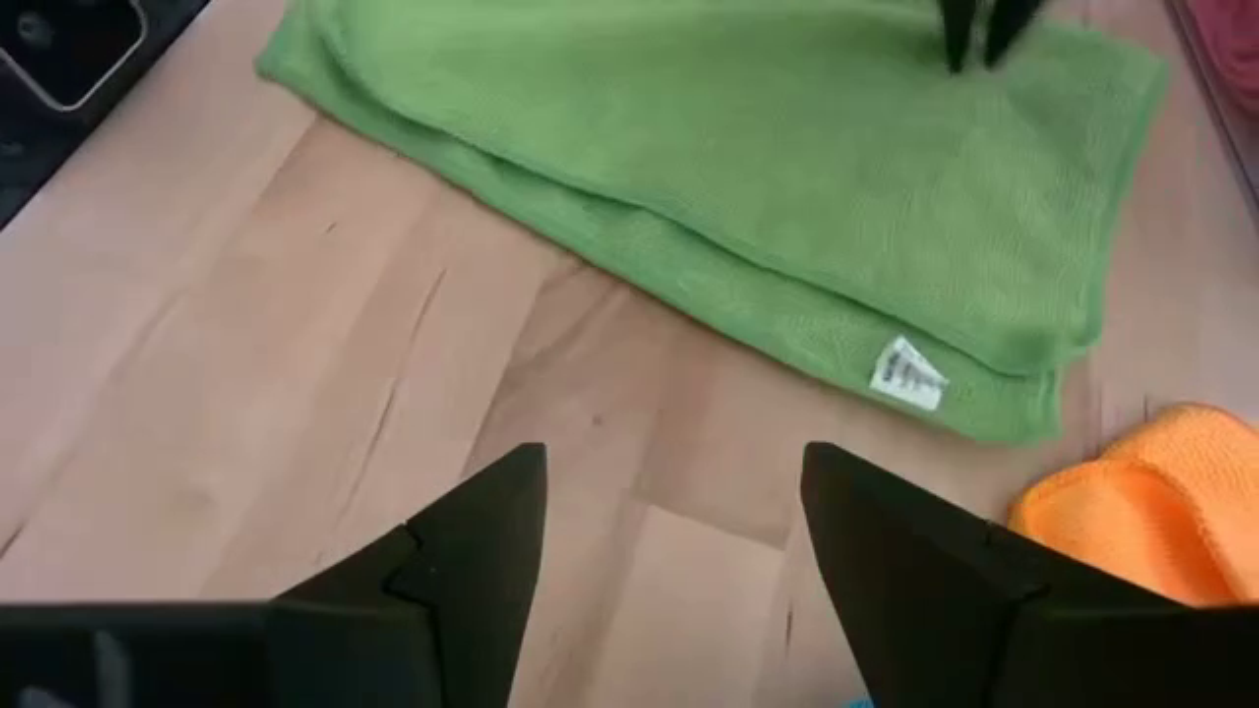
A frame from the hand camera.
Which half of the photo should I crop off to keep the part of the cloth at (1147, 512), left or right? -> Left.
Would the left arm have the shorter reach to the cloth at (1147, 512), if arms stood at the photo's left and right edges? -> No.
